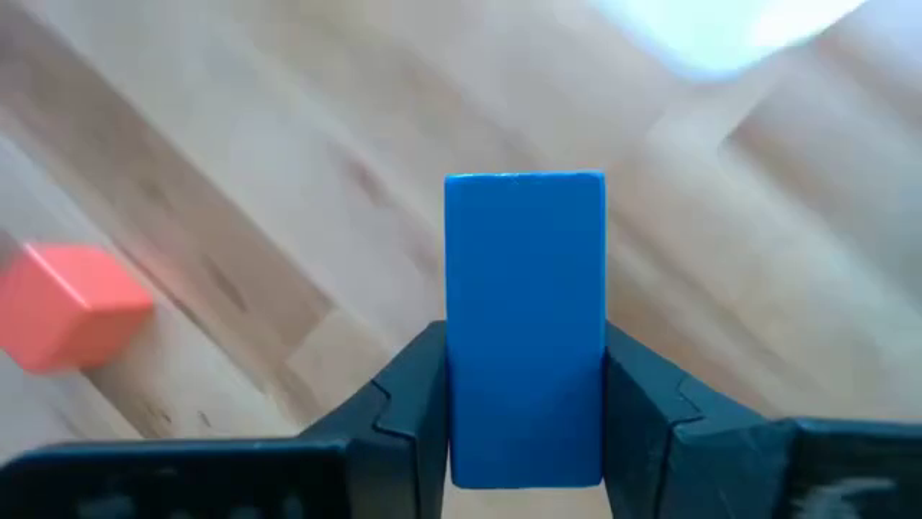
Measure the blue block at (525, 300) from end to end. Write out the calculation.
True size ≈ 5.9 cm
Endpoints: (525, 173), (525, 486)
Apparent size = 486 - 173 = 313 px
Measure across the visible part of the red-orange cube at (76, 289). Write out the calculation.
True size ≈ 4.3 cm
Endpoints: (76, 245), (76, 366)
Apparent size = 366 - 245 = 121 px
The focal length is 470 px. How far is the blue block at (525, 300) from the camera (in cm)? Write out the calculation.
Distance = focal length * true size / apparent size = 470 * 5.9 / 313 = 8.9 cm
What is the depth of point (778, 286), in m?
0.165
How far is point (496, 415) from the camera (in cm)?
8.7
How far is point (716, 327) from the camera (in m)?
0.165
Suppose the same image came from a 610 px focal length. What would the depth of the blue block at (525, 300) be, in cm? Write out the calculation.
Distance = focal length * true size / apparent size = 610 * 5.9 / 313 = 11.5 cm
